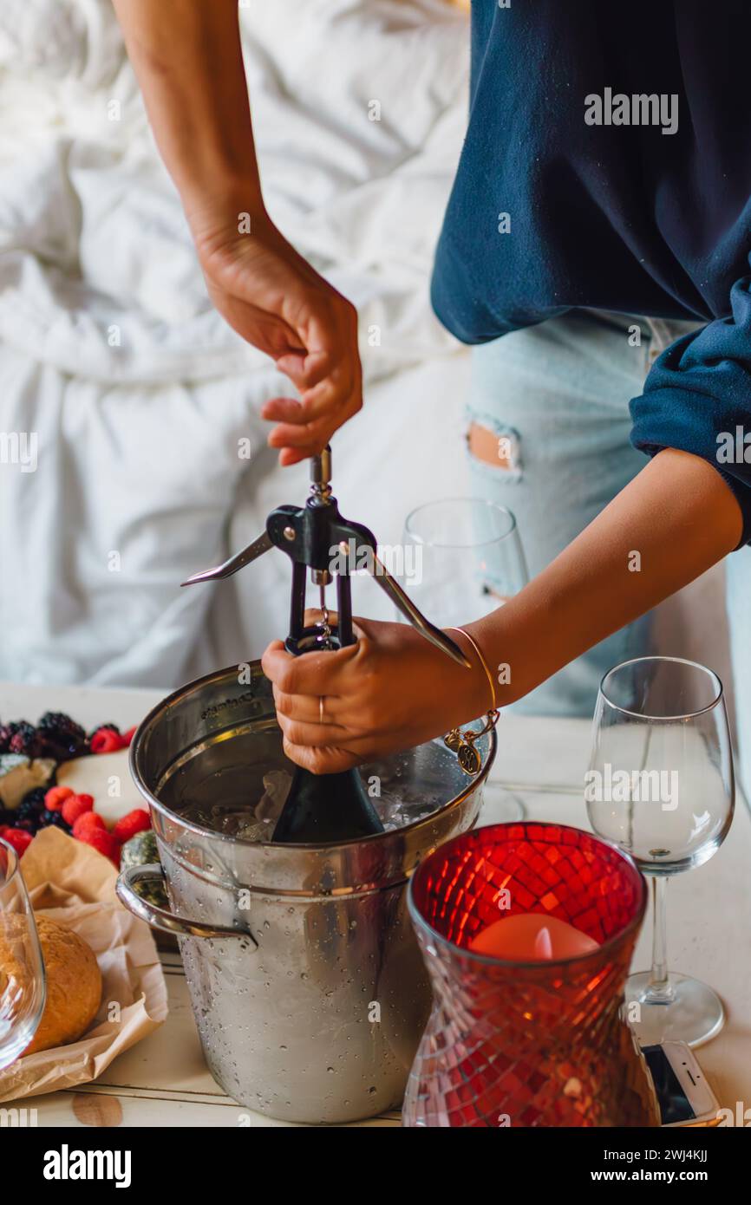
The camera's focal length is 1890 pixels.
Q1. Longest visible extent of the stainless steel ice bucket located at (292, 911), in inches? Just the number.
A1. 10.1

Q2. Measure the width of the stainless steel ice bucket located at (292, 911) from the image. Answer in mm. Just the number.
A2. 177

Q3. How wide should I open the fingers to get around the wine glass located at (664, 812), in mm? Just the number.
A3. 83

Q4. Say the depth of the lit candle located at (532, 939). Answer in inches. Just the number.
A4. 36.6

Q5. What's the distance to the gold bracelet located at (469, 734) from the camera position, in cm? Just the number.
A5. 106.6

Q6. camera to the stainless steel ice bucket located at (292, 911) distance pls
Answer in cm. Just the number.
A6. 99.6

